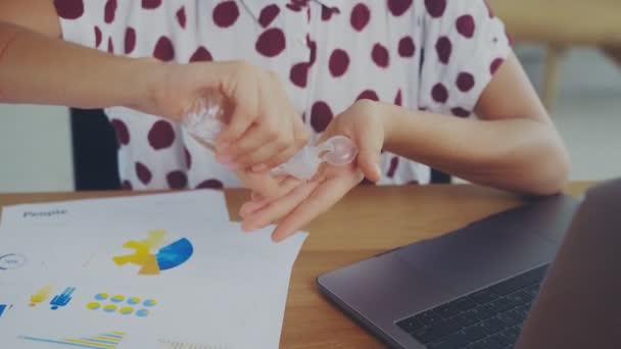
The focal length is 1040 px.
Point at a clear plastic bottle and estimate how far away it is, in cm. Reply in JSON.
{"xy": [296, 165], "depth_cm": 84.0}
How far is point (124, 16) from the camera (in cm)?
100.6
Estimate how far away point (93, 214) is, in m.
0.89
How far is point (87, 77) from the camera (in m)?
0.82
